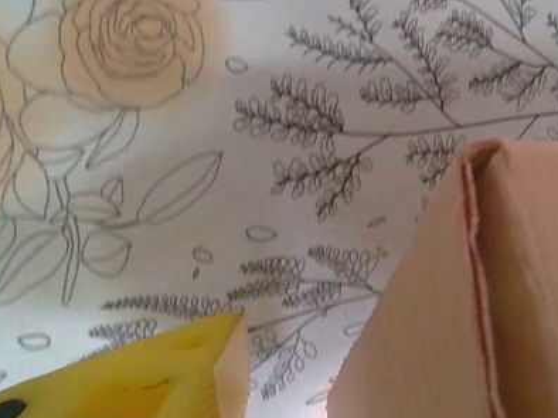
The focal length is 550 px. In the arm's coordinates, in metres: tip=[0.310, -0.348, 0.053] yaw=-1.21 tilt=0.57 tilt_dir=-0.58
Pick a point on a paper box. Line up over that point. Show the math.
Paper box: at (507, 343)
Where the gripper would land: (271, 272)
Offset right in the image ≈ -0.001 m
Offset up in the image ≈ 0.017 m, after correcting for the viewing angle (in raw pixels, the point is below the landing spot)
Image right, in the arm's axes = (cos(yaw), sin(yaw)) = (cos(-1.21), sin(-1.21)) = (0.353, -0.936)
Image up, in the arm's axes = (-sin(yaw), cos(yaw)) = (0.936, 0.353)
Move = offset right × image right + offset up × image up = -0.001 × (0.353, -0.936) + 0.017 × (0.936, 0.353) = (0.016, 0.007) m
Goal = tip + move = (0.310, -0.348) + (0.016, 0.007) = (0.326, -0.341) m
Distance to move = √(0.016² + 0.007²) = 0.017 m
Lined up before the move (within 0.02 m)? 0.017 < 0.02, so yes
